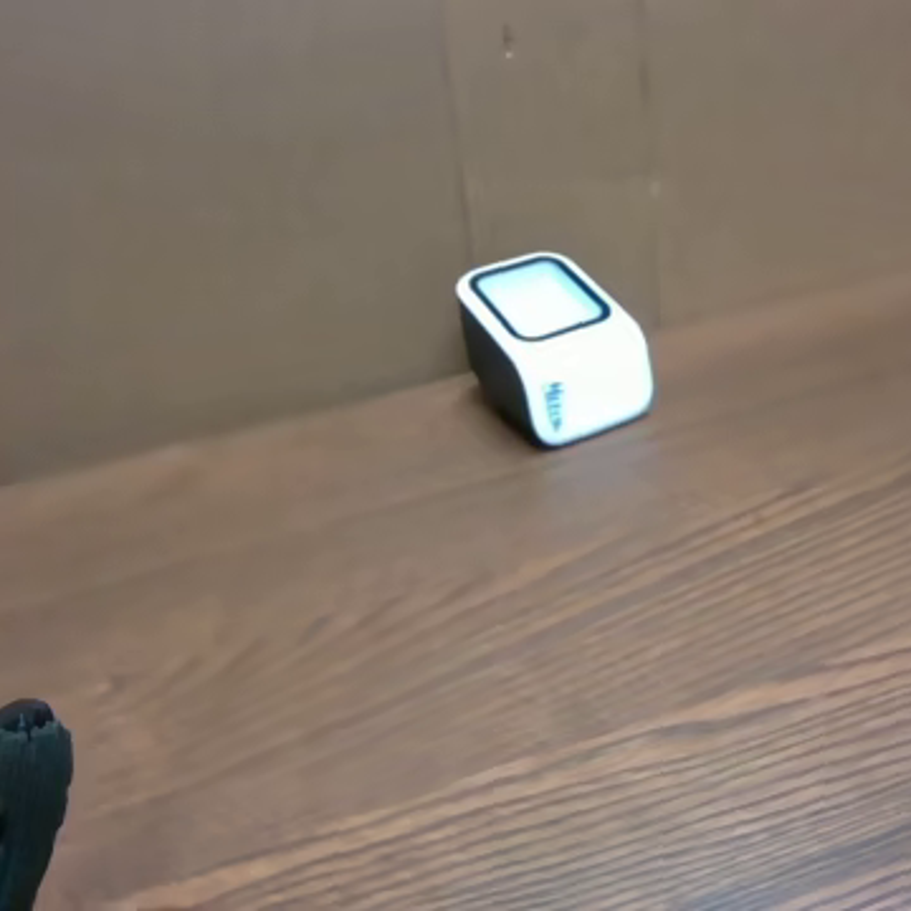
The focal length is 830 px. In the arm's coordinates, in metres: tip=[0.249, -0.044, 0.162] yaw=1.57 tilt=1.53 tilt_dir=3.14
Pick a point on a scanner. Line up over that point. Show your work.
Scanner: pixel (555, 347)
Where the gripper would land: below the image
Error right in the image ≈ 0.021 m
Error up in the image ≈ 0.407 m
Image right, in the arm's axes = (cos(yaw), sin(yaw)) = (cos(1.57), sin(1.57)) = (0.001, 1.000)
Image up, in the arm's axes = (-sin(yaw), cos(yaw)) = (-1.000, 0.001)
Move = error right × image right + error up × image up = 0.021 × (0.001, 1.000) + 0.407 × (-1.000, 0.001) = (-0.407, 0.021) m
Target = tip + move = (0.249, -0.044) + (-0.407, 0.021) = (-0.158, -0.023) m
Distance to move = √((-0.407)² + 0.021²) = 0.408 m
Lined up to begin with (within 0.02 m)? 0.408 ≥ 0.02, so no
